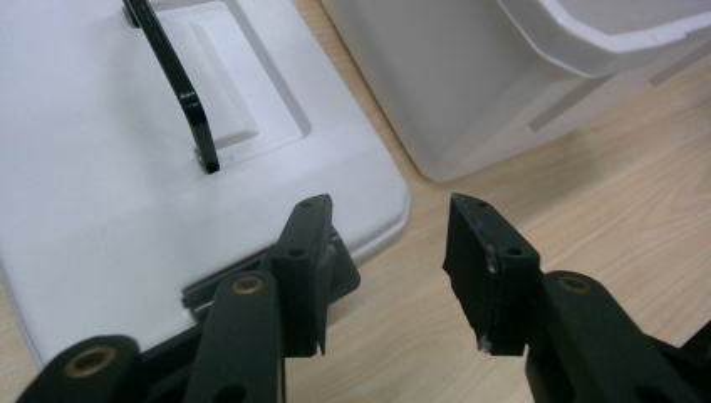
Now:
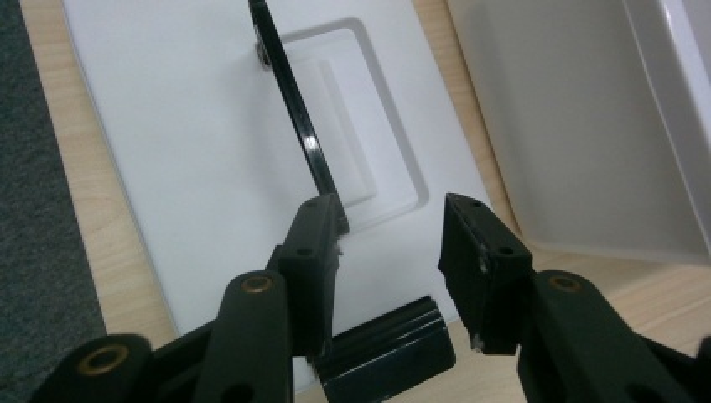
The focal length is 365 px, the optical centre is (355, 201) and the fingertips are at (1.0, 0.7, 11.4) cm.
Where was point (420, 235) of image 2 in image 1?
[306, 166]
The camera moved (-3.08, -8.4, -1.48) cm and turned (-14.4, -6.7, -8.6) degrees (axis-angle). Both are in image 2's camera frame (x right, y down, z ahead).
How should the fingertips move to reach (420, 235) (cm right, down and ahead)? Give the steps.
Match in image 1: (306, 166)
Lens distortion: small
Without the rotation = (306, 166) rotated by (14.4, 6.7, 8.6) degrees = (361, 66)
Shift in y = 66 - 235 = -169 px
Pixels from centre = 66 - 201 = -135 px
Depth = (focal length * move down - pixels from centre * move ahead) / shift = (365 * (-8.4) - (-135) * (-1.48)) / (-169) = (-3066 - 199.8) / (-169) = -3265.8 / (-169) = 19.3 cm
Right of the camera = (x - centre x) * depth / focal length = (420 - 355) * 19.3 / 365 = 3.4 cm
Down from the camera = (y - centre y) * depth / focal length = (235 - 201) * 19.3 / 365 = 1.8 cm
From the fingertips = (right, down, depth) - fingertips = (3.4, 1.8, 19.3) - (1.0, 0.7, 11.4) = (2.4, 1.1, 7.9) cm
Between the fingers? no
